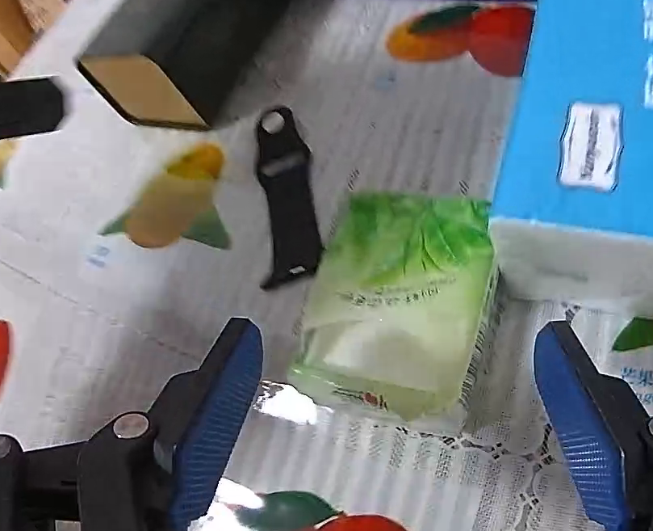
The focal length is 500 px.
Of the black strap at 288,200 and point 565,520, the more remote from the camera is the black strap at 288,200.
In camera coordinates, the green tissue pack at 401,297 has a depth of 0.150 meters.
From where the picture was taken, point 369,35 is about 0.243 meters away.
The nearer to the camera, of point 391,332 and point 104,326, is point 391,332.
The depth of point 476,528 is 0.135 meters.
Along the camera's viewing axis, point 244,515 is 0.164 meters out.
